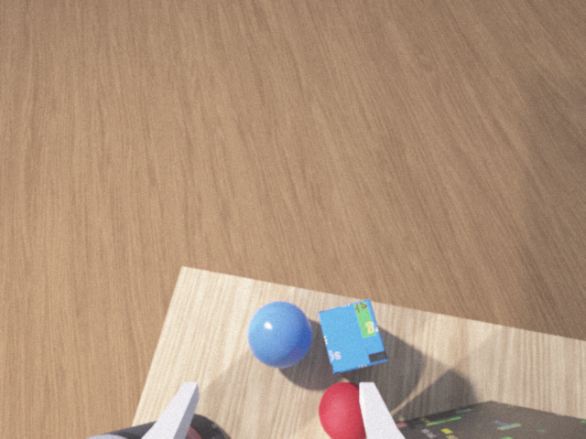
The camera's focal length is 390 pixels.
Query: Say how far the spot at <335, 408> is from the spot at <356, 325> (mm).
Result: 72 millimetres
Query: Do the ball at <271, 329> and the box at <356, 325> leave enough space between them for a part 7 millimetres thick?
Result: yes
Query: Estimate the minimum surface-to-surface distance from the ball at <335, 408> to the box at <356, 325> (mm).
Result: 6 millimetres
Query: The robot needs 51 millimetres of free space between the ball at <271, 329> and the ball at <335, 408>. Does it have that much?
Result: no
